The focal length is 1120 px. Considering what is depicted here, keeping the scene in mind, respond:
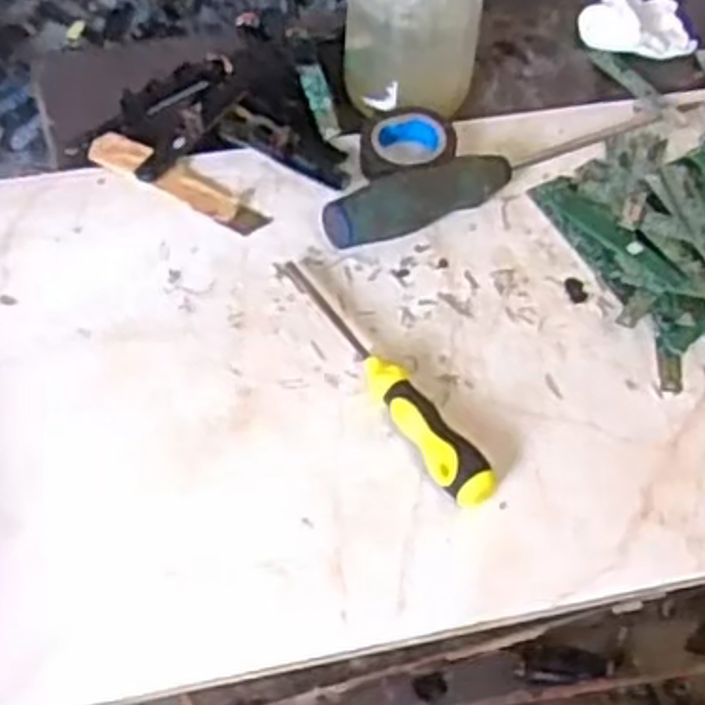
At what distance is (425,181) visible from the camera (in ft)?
1.858

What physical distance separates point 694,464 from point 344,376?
0.165 metres

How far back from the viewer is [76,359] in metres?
0.518

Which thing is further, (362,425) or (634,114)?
(634,114)

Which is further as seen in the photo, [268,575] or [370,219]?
[370,219]

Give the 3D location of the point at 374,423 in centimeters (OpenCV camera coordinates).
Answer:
(1.0, 3.2, 50.7)

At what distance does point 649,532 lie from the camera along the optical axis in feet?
1.597

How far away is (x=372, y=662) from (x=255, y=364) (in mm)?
151

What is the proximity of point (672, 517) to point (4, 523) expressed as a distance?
0.287m

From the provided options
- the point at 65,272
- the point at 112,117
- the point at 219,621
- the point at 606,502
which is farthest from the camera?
the point at 112,117

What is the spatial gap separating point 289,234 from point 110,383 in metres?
0.124

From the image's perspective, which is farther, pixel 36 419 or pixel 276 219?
pixel 276 219

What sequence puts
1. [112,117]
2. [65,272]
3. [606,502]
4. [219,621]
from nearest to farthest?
[219,621] < [606,502] < [65,272] < [112,117]

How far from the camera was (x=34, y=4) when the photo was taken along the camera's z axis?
131.0cm

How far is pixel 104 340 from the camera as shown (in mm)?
526

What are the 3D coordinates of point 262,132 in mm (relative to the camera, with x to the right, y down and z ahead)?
(-48, -118, 608)

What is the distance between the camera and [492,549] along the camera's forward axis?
18.85 inches

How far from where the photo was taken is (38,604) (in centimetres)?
44.0

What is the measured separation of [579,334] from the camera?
551 mm

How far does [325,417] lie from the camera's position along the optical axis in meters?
0.509

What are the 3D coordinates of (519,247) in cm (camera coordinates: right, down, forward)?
(8.6, -5.4, 58.0)

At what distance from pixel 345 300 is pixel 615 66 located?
242 mm

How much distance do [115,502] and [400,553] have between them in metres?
0.122
